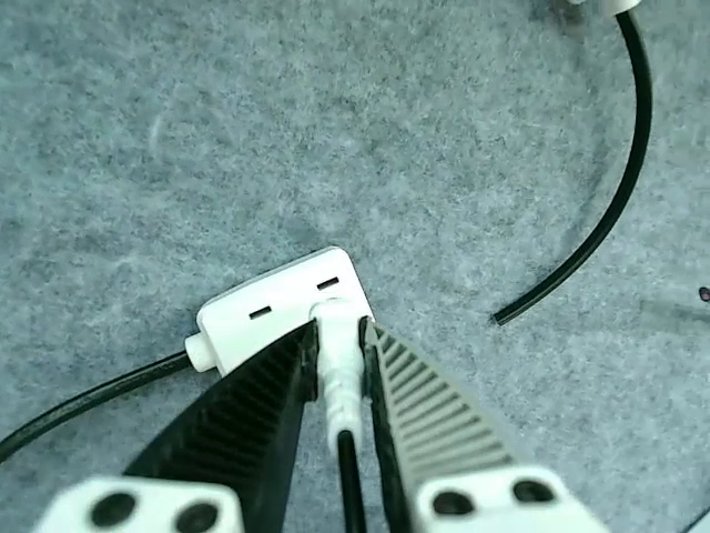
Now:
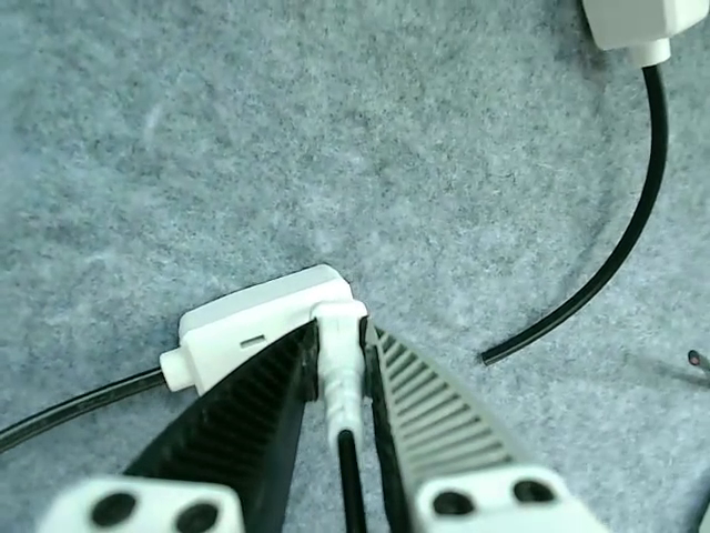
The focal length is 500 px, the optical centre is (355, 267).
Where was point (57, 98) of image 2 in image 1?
[70, 122]
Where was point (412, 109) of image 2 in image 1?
[395, 88]
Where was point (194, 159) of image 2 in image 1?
[198, 161]
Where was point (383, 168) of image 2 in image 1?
[375, 148]
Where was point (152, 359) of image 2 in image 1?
[182, 347]
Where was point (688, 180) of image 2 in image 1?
[683, 120]
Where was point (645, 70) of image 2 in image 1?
[618, 17]
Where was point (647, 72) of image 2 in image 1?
[621, 19]
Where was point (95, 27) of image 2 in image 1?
[95, 53]
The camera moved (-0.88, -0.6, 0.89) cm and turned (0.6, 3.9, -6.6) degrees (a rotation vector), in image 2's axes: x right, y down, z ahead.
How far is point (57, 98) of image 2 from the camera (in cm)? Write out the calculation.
Same point in image 1: (70, 122)
Lens distortion: small
Corrected for the turn = (70, 122) rotated by (-0.6, -3.9, 6.6) degrees = (44, 87)
Shift in x = 44 − 57 = -13 px
Pixels from centre = 44 − 355 = -311 px
Depth = (focal length × move right − pixels from centre × move ahead) / shift = (500 × (-0.88) − (-311) × 0.89) / (-13) = (-440 − (-276.79)) / (-13) = -163.21 / (-13) = 12.6 cm
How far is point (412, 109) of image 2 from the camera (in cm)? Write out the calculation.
Same point in image 1: (395, 88)
Lens distortion: small
Corrected for the turn = (395, 88) rotated by (-0.6, -3.9, 6.6) degrees = (381, 98)
Shift in x = 381 − 412 = -31 px
Pixels from centre = 381 − 355 = 26 px
Depth = (focal length × move right − pixels from centre × move ahead) / shift = (500 × (-0.88) − 26 × 0.89) / (-31) = (-440 − 23.14) / (-31) = -463.14 / (-31) = 14.9 cm
